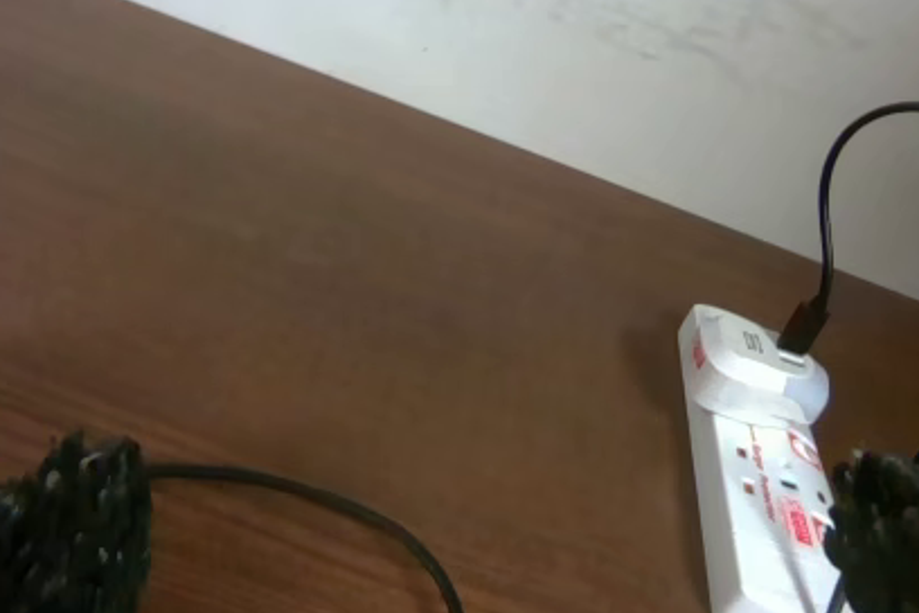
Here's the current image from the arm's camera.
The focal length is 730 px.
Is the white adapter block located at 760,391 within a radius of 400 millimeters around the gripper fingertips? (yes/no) yes
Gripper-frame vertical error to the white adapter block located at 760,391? down: 158 millimeters
